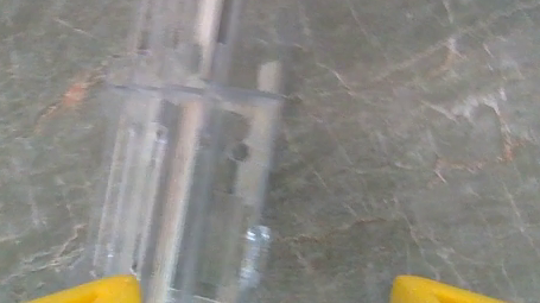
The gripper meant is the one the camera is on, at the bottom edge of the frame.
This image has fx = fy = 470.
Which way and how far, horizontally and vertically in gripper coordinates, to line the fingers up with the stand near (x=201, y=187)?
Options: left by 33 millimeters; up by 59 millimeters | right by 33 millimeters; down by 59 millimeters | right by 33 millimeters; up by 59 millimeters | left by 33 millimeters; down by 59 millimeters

left by 33 millimeters; down by 59 millimeters

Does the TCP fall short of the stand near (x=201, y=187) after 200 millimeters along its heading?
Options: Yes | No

No

